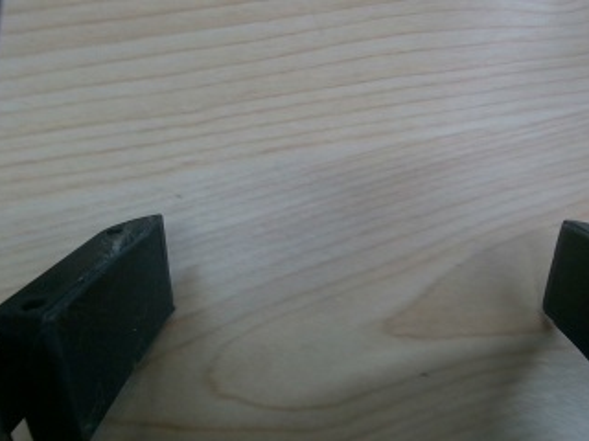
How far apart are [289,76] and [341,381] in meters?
0.094

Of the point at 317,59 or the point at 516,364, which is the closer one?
the point at 516,364

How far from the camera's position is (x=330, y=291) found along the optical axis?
102mm

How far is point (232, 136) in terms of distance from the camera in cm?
12.2

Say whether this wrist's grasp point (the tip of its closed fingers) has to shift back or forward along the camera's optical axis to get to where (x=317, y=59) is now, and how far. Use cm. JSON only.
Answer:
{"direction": "forward", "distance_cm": 2.1}

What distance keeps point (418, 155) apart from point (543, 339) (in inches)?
2.33

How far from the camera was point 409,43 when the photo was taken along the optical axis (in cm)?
13.5

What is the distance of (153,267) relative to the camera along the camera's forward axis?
0.278ft

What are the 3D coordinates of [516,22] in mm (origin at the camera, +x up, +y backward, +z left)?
(71, -138, -80)

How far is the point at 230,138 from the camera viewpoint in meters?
0.121

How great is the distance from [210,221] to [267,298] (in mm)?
27

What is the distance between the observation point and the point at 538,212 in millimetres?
107

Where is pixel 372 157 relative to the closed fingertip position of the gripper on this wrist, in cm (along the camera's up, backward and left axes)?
(2.6, -0.4, -0.6)

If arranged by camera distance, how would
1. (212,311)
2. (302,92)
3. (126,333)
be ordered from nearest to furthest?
(126,333), (212,311), (302,92)

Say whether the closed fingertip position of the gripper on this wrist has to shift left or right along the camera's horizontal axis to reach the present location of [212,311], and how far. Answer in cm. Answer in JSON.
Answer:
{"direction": "left", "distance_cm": 3.7}

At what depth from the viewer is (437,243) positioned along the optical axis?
0.346 ft

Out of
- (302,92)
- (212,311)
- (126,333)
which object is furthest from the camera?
(302,92)

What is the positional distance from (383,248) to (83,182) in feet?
0.283

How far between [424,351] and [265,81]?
0.307 feet

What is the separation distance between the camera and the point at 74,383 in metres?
0.063

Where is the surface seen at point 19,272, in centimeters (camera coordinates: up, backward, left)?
(-1.4, -10.9, 7.2)

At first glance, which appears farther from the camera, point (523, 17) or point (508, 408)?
point (523, 17)

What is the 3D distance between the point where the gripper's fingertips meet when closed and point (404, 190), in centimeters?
2.2

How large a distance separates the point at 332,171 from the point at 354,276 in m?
0.032

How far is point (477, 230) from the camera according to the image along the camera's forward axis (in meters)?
0.106

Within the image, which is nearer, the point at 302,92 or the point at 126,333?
the point at 126,333

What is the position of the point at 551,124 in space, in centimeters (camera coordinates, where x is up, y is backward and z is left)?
(3.0, -11.9, -8.0)
